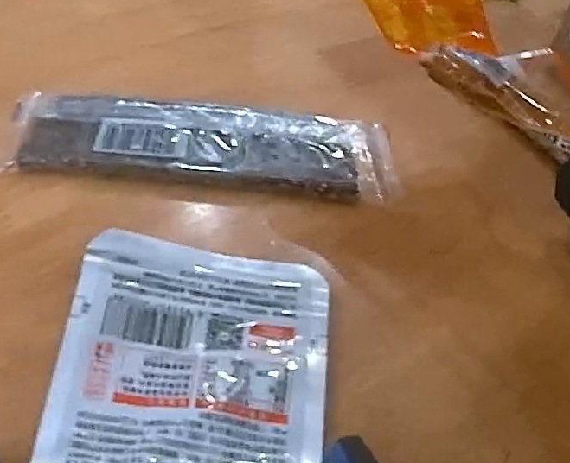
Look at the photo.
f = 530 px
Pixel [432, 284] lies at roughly 168mm from the camera.
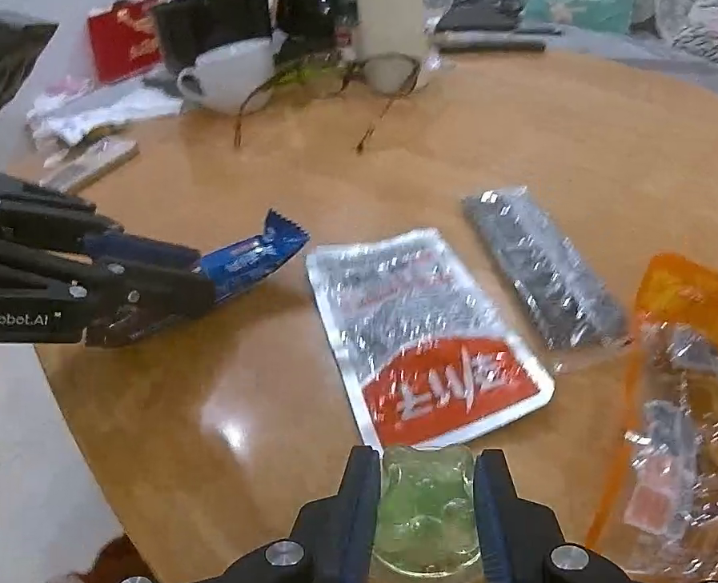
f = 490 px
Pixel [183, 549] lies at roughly 137mm from the camera.
